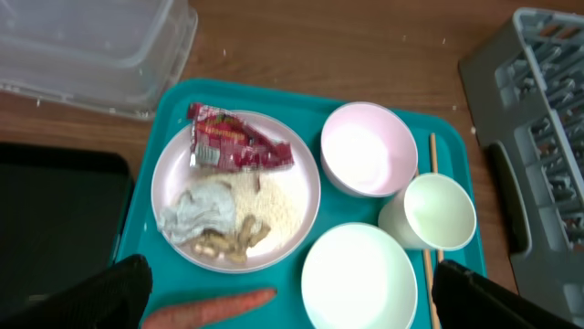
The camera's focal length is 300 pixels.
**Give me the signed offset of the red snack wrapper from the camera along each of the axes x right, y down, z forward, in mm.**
(-71, -21, 347)

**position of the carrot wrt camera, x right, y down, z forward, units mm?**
(-90, 139, 274)

